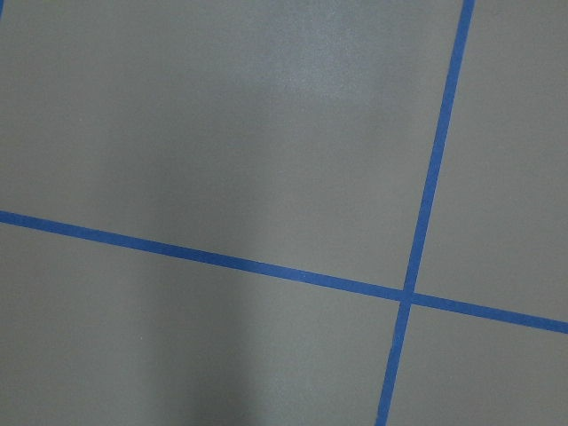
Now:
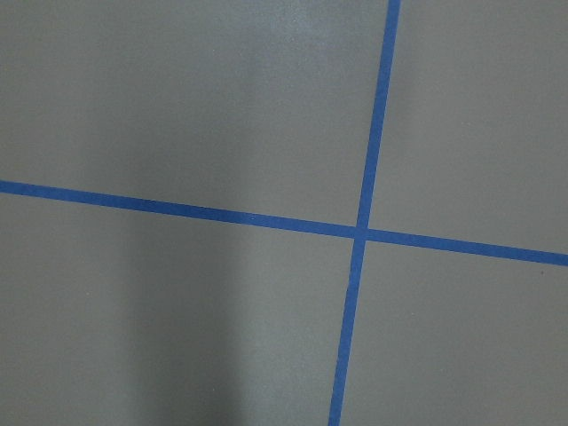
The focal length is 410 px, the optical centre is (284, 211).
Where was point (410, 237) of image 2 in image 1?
[454, 303]
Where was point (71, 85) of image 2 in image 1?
[140, 138]
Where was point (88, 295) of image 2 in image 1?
[140, 339]
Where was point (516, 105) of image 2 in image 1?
[562, 183]
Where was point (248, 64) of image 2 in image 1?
[310, 129]
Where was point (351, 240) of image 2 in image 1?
[397, 302]
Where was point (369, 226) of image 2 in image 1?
[415, 291]
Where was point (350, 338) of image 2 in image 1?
[389, 397]
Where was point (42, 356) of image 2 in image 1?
[91, 395]
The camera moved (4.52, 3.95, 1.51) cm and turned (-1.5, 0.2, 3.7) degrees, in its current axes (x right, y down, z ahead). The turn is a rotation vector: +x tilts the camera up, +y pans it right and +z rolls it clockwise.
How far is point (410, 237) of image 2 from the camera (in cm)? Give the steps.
Match in image 1: (454, 303)
Lens distortion: small
Corrected for the turn = (454, 303) rotated by (1.5, -0.2, -3.7) degrees = (457, 281)
Parallax in x = 457 - 410 = 47 px
Pixels from centre = 457 - 284 = 173 px
Depth = (focal length * move right - pixels from centre * move ahead) / parallax = (410 * 4.52 - 173 * 1.51) / 47 = (1853.2 - 261.23) / 47 = 1591.97 / 47 = 33.9 cm
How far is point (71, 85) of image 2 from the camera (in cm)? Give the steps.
Match in image 1: (140, 138)
Lens distortion: small
Corrected for the turn = (140, 138) rotated by (1.5, -0.2, -3.7) degrees = (133, 136)
Parallax in x = 133 - 71 = 62 px
Pixels from centre = 133 - 284 = -151 px
Depth = (focal length * move right - pixels from centre * move ahead) / parallax = (410 * 4.52 - (-151) * 1.51) / 62 = (1853.2 - (-228.01)) / 62 = 2081.21 / 62 = 33.6 cm
